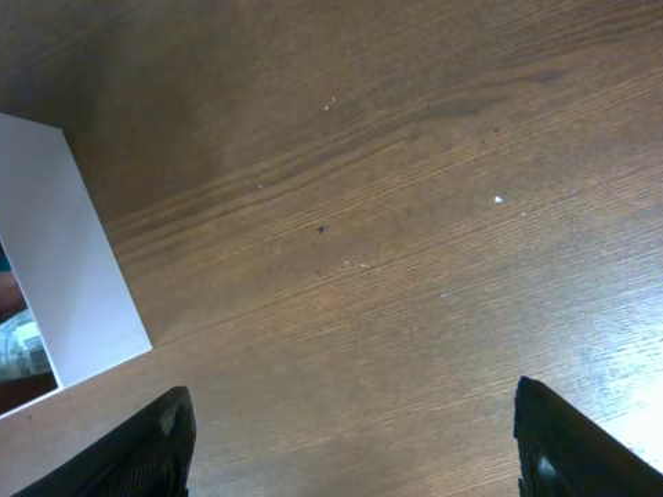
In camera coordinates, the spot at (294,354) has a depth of 33 centimeters.
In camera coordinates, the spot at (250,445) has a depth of 34 centimeters.
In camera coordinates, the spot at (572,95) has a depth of 28 centimeters.
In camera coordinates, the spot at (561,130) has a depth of 29 centimeters.
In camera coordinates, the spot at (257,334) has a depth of 34 centimeters.
